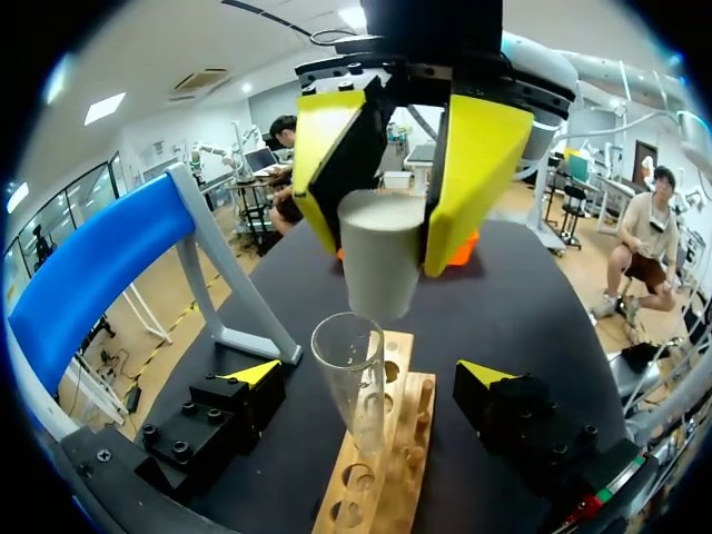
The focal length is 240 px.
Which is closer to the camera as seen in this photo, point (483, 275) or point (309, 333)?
point (309, 333)

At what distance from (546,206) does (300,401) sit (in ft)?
13.107

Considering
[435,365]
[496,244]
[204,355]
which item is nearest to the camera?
[435,365]

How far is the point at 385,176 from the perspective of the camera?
3.312 m

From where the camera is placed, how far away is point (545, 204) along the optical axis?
2.806m

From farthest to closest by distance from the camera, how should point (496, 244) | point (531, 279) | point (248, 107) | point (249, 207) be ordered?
point (248, 107) → point (249, 207) → point (496, 244) → point (531, 279)

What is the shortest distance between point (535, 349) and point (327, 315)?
321 mm

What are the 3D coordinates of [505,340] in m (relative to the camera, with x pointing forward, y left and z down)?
(0.285, -0.196, 0.089)

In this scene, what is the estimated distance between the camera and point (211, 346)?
1.042 ft

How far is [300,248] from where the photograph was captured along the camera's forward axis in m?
0.545

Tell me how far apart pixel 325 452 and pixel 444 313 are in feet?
0.835

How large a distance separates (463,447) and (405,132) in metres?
4.138

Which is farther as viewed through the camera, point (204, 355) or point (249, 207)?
point (249, 207)

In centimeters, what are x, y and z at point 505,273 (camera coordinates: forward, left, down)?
(40.6, -27.1, -1.0)

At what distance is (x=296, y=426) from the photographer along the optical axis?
221mm

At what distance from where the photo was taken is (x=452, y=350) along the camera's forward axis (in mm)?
288

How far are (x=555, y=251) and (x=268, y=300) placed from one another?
246.3 centimetres

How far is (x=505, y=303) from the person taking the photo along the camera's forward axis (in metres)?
0.344

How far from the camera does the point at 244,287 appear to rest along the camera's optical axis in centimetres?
22.9

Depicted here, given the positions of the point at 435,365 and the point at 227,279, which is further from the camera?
the point at 435,365

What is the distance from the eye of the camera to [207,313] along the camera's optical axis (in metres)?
0.284

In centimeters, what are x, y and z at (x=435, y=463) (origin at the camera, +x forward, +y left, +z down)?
(17.5, -6.9, 18.5)

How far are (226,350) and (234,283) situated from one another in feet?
0.536
